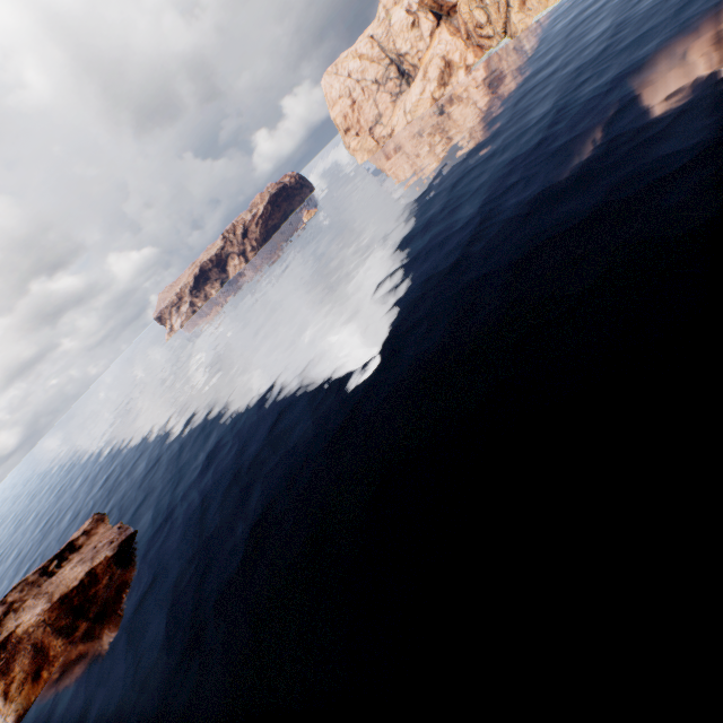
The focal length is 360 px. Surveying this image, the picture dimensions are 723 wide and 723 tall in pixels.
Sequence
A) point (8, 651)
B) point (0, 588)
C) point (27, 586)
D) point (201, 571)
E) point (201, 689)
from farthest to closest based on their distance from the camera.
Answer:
point (0, 588) > point (27, 586) > point (8, 651) > point (201, 571) > point (201, 689)

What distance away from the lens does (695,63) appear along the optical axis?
104ft

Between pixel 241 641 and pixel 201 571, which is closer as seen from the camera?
pixel 241 641

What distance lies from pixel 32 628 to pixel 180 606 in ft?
71.7

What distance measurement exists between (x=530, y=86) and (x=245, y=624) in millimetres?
78480

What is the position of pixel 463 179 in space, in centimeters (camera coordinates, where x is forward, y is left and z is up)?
(5088, -1439, 2568)

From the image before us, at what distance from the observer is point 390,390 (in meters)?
30.1

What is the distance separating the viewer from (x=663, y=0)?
148ft

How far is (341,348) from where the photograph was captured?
41.4 meters

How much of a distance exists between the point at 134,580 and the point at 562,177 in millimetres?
58776

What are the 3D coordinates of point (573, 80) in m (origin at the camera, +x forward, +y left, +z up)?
(47.69, -27.94, 37.03)

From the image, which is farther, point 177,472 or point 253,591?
point 177,472

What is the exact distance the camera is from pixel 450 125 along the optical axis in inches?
3012

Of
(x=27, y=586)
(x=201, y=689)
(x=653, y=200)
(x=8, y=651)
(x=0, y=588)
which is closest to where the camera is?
(x=201, y=689)

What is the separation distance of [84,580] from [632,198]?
209ft

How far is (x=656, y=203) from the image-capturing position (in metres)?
24.1

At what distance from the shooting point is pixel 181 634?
27.5 meters

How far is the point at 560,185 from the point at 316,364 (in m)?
30.4

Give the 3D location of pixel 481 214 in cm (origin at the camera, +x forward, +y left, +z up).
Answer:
(3997, -1330, 1630)

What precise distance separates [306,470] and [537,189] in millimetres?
34521

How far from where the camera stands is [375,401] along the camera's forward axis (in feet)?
100.0

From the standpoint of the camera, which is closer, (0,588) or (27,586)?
(27,586)

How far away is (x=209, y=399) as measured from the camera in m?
62.8
